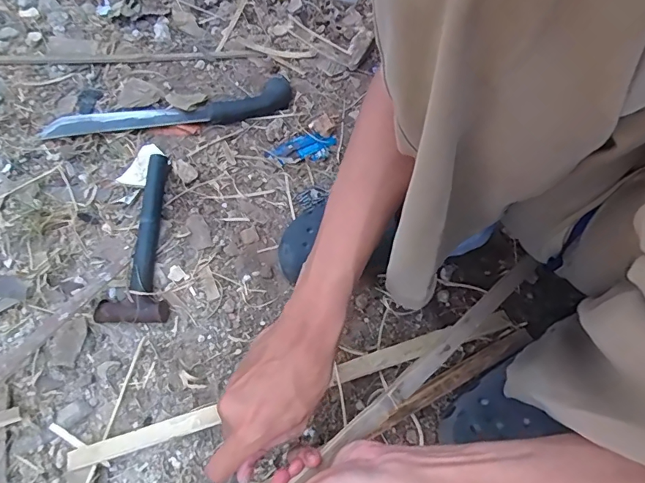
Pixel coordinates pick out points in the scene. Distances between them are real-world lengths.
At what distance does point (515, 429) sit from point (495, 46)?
0.439m

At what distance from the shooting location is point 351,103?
2.361 feet

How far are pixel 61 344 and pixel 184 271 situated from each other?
0.164 m

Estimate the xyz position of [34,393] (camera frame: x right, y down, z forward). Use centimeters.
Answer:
(-32.5, 17.1, 46.9)

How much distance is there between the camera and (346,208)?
0.389 metres

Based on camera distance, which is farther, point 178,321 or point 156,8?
point 156,8

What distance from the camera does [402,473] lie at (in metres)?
0.316

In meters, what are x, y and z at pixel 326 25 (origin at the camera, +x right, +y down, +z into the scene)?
(0.005, -0.405, 0.794)

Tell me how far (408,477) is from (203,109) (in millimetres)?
566

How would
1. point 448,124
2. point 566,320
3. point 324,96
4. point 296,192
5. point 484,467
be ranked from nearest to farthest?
1. point 448,124
2. point 484,467
3. point 566,320
4. point 296,192
5. point 324,96

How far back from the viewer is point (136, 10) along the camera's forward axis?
762 millimetres

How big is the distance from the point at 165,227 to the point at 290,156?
0.217 m

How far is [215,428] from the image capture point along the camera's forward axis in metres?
0.484

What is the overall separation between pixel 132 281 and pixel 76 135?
27.4 centimetres

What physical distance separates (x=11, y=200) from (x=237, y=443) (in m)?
0.481

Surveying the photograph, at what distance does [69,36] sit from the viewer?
2.380 feet

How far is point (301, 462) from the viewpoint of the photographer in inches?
14.45

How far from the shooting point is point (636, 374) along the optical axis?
0.671ft

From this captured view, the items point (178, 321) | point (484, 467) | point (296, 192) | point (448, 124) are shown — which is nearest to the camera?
point (448, 124)

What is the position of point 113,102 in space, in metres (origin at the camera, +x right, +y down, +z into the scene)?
(-0.342, -0.229, 0.674)

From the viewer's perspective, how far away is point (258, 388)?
356 mm

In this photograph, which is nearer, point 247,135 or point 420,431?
point 420,431

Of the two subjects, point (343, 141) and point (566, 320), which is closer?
point (566, 320)
